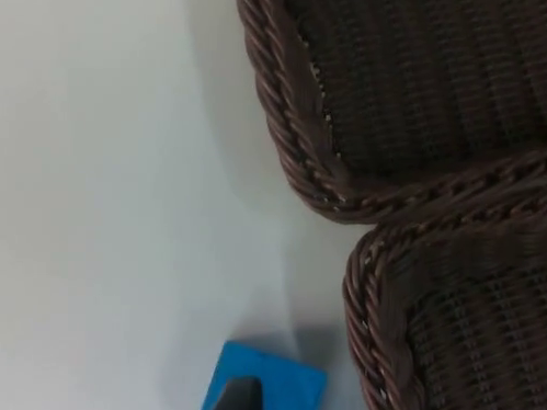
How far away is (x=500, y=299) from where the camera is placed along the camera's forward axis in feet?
1.136

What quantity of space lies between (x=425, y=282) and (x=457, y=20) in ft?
0.475

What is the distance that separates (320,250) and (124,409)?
0.128 meters

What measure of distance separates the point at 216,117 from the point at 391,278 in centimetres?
13.2

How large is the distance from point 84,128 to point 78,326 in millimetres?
104

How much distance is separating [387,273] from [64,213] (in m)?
0.170

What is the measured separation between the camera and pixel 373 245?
0.296 meters

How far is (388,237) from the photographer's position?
0.298 metres

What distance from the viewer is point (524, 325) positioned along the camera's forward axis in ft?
1.129

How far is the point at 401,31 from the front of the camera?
36.8cm

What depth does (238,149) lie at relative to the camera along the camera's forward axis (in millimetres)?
365

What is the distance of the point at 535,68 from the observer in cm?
36.8

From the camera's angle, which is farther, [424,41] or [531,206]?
[424,41]

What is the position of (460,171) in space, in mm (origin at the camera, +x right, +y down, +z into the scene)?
(83, -15, 299)

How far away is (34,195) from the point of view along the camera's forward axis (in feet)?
1.157

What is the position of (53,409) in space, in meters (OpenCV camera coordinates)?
(-0.109, 0.101, 0.331)

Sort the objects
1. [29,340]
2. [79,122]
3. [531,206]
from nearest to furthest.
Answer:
[531,206]
[29,340]
[79,122]

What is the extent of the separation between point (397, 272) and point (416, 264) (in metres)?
0.013

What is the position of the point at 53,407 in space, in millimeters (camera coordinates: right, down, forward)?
(-109, 100, 331)

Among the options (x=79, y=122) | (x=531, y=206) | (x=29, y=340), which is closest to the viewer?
(x=531, y=206)

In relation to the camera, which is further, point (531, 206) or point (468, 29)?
point (468, 29)

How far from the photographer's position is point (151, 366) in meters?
0.338

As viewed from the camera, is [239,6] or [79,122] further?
[79,122]
